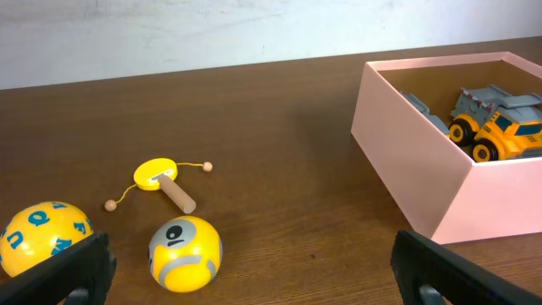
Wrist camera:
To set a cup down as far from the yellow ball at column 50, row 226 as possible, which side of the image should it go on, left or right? right
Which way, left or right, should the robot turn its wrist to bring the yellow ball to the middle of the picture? left
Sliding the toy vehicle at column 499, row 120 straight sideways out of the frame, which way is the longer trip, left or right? left
